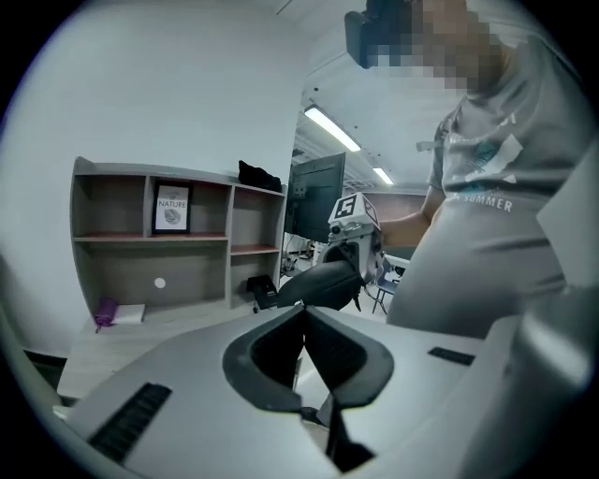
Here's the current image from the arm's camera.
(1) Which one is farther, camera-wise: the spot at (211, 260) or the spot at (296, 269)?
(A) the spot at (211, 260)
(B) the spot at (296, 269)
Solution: B
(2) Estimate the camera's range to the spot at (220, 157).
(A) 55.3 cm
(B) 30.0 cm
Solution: A
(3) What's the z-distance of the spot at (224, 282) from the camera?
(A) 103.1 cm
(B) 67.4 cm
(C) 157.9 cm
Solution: B
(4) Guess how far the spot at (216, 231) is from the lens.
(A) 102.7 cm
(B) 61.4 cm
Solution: B
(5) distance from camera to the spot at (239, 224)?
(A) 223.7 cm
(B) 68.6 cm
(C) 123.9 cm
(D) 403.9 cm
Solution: B
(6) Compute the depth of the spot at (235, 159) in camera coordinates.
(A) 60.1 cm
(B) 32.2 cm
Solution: A
